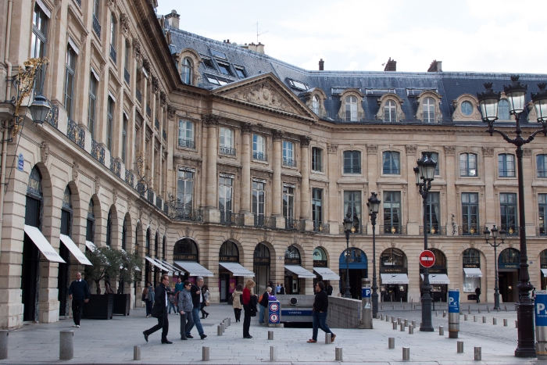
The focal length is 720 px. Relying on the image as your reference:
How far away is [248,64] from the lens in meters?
58.0

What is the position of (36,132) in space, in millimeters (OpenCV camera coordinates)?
(-6371, -1343, 19406)

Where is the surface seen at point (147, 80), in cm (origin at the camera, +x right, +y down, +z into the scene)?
(-687, -553, 3931)

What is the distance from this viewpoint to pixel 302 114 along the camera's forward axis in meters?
55.5

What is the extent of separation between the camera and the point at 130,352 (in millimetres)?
15180

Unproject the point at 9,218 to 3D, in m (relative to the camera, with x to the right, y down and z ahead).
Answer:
(-6.59, 0.90, 18.06)

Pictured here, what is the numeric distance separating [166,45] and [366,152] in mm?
22801

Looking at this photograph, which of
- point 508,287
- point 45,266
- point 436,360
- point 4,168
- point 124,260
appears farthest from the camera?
point 508,287

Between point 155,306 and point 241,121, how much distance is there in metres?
36.0

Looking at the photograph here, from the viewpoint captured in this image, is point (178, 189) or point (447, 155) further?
point (447, 155)

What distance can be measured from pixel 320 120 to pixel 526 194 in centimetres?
1812

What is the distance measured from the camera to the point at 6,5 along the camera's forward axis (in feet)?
59.8

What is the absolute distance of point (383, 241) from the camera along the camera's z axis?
5778 cm

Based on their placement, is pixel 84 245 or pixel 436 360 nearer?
pixel 436 360

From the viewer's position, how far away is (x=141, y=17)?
118ft

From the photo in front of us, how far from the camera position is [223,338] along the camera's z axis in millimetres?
19672

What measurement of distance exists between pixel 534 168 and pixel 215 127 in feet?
89.5

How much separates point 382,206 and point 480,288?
10256 millimetres

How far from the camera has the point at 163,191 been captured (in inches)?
1821

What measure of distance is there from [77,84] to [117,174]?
20.1 ft

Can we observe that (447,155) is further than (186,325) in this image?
Yes

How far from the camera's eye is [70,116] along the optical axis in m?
23.8

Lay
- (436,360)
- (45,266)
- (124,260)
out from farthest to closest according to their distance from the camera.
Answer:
(124,260), (45,266), (436,360)
